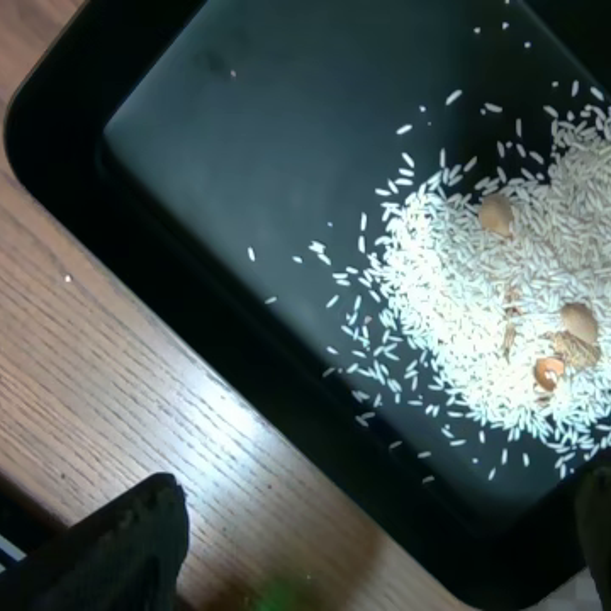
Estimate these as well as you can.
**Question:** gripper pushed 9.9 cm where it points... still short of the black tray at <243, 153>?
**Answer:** Yes

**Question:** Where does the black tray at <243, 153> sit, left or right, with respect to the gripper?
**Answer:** Left

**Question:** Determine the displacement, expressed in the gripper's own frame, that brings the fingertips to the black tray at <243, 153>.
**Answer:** Left 5.5 cm; up 2.9 cm; forward 16.0 cm

